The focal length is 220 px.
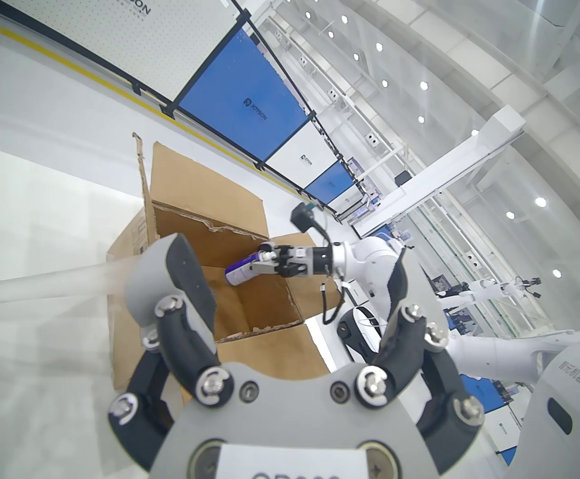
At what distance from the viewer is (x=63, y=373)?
262mm

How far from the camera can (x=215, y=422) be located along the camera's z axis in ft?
0.177

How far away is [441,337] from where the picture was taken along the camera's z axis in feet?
0.258

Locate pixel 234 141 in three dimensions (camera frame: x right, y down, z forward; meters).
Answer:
(-0.678, -1.152, 2.516)

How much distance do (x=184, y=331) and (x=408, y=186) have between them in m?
5.980

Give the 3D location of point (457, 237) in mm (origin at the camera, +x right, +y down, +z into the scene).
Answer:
(4491, -63, 5775)

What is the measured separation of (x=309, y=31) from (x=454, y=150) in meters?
5.244

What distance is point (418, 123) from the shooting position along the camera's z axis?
551.7 cm

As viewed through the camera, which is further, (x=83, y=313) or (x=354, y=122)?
(x=354, y=122)

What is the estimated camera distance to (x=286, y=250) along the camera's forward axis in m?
0.444

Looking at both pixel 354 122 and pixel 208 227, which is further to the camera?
pixel 354 122

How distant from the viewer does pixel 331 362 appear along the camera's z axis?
2.516 ft

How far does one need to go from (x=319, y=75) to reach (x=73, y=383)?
23.350 feet

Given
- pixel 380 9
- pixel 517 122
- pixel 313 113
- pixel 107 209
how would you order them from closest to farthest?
pixel 107 209 < pixel 313 113 < pixel 517 122 < pixel 380 9

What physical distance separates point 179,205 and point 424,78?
22.886 ft

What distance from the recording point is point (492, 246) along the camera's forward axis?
5.265 metres

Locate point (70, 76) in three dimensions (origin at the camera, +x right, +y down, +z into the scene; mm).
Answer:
(-1515, -1107, 1317)

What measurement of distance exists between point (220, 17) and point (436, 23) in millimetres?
5623

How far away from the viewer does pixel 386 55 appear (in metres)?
5.236

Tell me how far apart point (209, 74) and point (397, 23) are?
18.631 feet

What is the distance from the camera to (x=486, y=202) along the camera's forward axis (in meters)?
5.362

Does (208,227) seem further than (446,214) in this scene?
No

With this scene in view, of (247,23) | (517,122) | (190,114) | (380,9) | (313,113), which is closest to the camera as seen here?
(247,23)
